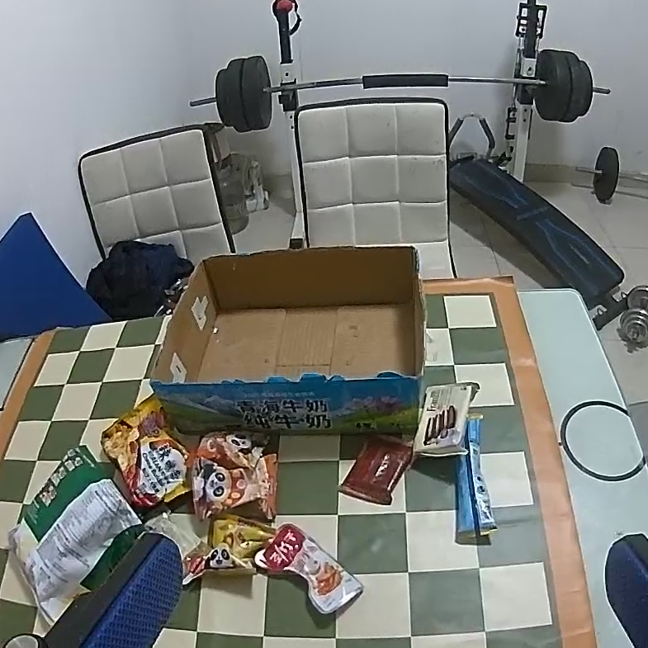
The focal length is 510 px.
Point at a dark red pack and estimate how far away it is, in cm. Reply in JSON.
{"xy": [381, 467], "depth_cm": 60.9}
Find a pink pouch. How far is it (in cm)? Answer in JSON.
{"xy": [315, 566], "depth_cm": 52.6}
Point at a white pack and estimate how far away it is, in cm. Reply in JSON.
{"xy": [445, 419], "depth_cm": 61.3}
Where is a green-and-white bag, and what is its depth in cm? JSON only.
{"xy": [76, 533], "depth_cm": 47.7}
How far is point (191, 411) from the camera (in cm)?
60.9
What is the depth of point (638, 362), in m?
1.658
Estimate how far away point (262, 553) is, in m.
0.536
